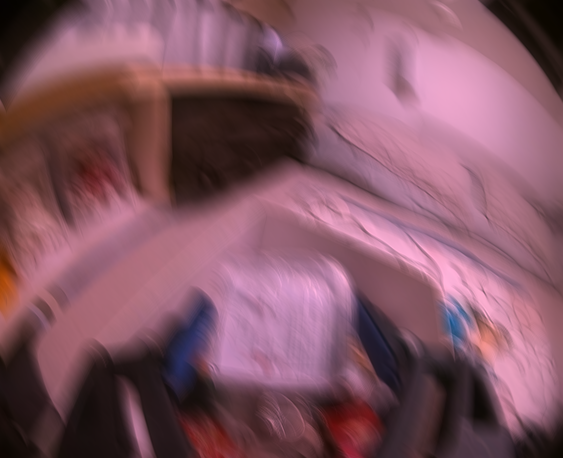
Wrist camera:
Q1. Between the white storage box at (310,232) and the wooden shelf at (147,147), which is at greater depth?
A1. The wooden shelf

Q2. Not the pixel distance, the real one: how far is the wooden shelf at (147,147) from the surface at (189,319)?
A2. 42.5 centimeters

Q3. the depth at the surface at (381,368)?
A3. 6.8 centimeters

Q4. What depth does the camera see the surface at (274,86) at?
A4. 60.1 centimeters

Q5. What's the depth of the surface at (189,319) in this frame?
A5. 9.0 centimeters

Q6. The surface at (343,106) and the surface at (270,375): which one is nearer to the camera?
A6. The surface at (270,375)

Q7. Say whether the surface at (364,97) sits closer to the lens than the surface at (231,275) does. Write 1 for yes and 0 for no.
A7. 0

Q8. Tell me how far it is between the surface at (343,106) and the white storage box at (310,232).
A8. 109.8 centimeters

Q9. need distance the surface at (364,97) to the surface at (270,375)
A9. 128.6 centimeters

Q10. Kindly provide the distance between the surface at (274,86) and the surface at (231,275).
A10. 72.8 centimeters

